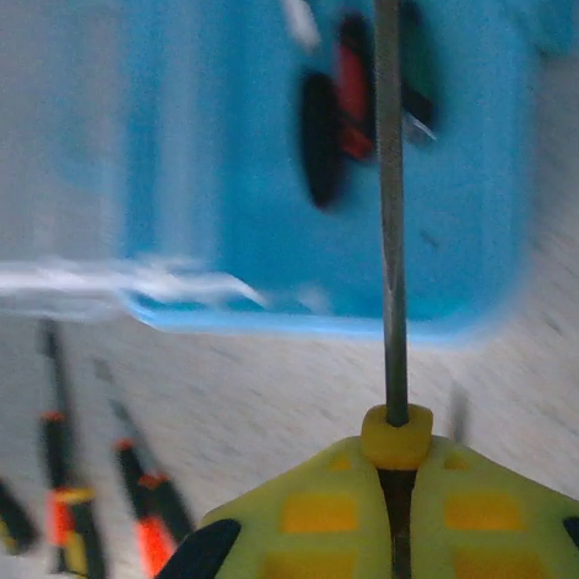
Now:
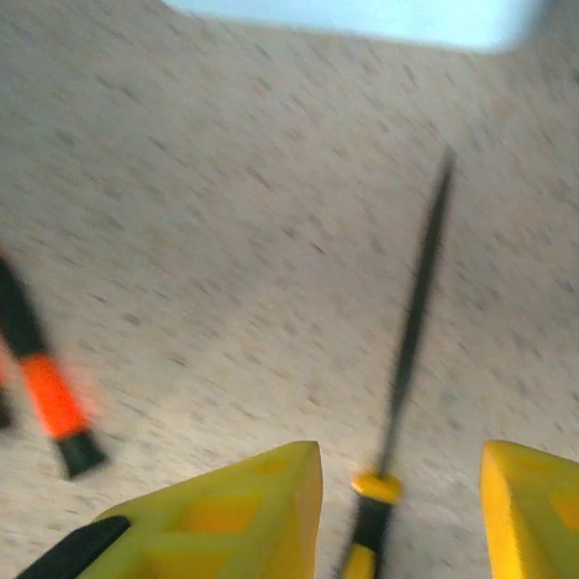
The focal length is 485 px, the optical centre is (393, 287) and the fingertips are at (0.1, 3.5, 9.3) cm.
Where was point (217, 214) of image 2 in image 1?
[301, 441]
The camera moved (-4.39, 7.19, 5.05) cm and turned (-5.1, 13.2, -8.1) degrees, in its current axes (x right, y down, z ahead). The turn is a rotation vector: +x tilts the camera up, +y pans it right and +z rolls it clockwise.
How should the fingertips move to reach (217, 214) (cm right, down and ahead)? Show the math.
In image 1: (301, 441)
Lens distortion: small
Corrected for the turn = (301, 441) rotated by (5.1, -13.2, 8.1) degrees = (162, 381)
Shift in y = 381 - 214 = 167 px
Pixels from centre = 381 - 287 = 94 px
Depth = (focal length * move down - pixels from centre * move ahead) / shift = (485 * 7.19 - 94 * 5.05) / 167 = (3487.15 - 474.7) / 167 = 3012.45 / 167 = 18.0 cm
Right of the camera = (x - centre x) * depth / focal length = (217 - 393) * 18.0 / 485 = -6.5 cm
Down from the camera = (y - centre y) * depth / focal length = (214 - 287) * 18.0 / 485 = -2.7 cm
Offset = (right, down, depth) - fingertips = (-6.5, -2.7, 18.0) - (0.1, 3.5, 9.3) = (-6.6, -6.2, 8.7) cm
If I closed now, would that point be between the fingertips? no
